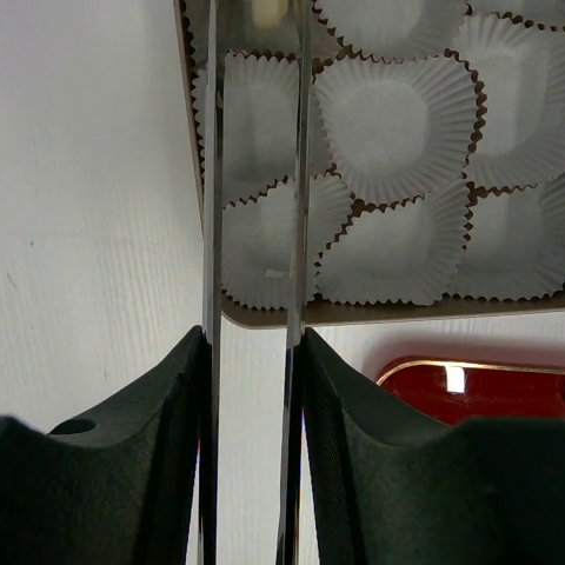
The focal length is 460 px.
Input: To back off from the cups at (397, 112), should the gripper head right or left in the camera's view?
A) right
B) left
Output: B)
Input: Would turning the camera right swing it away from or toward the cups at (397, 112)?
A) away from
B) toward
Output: B)
